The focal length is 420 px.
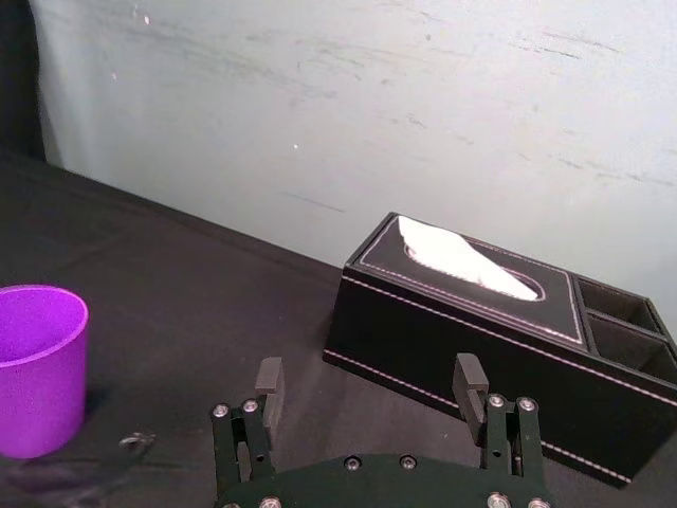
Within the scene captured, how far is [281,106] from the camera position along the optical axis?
0.69 meters

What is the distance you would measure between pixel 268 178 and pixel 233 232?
0.28 meters

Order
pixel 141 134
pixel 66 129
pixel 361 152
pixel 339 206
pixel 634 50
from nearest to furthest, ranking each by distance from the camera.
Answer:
pixel 634 50
pixel 361 152
pixel 339 206
pixel 141 134
pixel 66 129

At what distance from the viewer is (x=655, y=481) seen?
30.6 cm

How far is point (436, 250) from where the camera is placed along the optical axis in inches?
12.83

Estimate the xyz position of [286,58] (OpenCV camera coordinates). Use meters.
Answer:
(-0.090, -0.321, 0.659)

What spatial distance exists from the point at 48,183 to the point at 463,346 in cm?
52.9

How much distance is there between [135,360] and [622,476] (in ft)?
1.17

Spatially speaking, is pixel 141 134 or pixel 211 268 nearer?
pixel 211 268

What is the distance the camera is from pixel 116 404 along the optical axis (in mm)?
273

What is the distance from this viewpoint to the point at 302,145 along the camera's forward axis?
70.9cm

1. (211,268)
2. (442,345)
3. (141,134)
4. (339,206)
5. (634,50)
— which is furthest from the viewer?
(141,134)

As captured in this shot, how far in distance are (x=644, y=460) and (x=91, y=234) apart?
521 millimetres

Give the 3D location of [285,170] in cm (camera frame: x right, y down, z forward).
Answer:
(-10.3, -16.0, 74.1)

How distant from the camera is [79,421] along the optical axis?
24.8cm

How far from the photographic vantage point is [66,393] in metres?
0.22

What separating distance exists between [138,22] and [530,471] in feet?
2.88

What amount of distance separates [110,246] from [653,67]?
657mm

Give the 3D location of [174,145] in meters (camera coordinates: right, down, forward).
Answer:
(-0.330, -0.225, 0.811)

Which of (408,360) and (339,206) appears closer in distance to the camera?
(408,360)

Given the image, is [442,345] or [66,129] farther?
[66,129]

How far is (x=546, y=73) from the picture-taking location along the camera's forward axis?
54.1 centimetres

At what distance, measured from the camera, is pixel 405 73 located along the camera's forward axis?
1.976 feet
